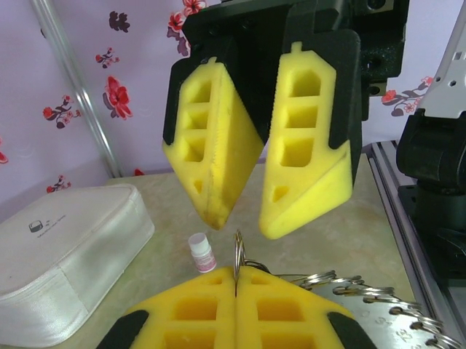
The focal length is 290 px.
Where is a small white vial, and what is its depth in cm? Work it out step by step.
Position in the image: (201, 250)
Edges: (192, 255), (211, 249)
Size in pixels = √((211 - 192)² + (255 - 249)²) = 20 px
True size ≈ 2.7 cm
Distance from the camera = focal length × true size / size in pixels = 290 × 2.7 / 20 = 39.1 cm
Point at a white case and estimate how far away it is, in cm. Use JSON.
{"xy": [67, 247], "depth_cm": 37.0}
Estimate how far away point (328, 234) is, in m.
0.41
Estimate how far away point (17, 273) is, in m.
0.34
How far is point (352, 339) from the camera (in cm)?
5.5
